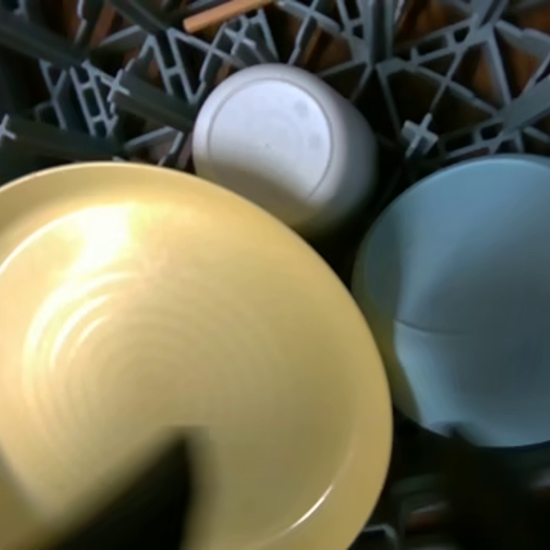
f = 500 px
- Compared with the jaws, is the yellow plate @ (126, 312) on the left or the right? Return JSON.
- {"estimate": "left"}
- How much does the wrist need to advance for the fingertips to be even with the yellow plate (cm)? A rough figure will do. Return JSON.
- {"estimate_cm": 9}
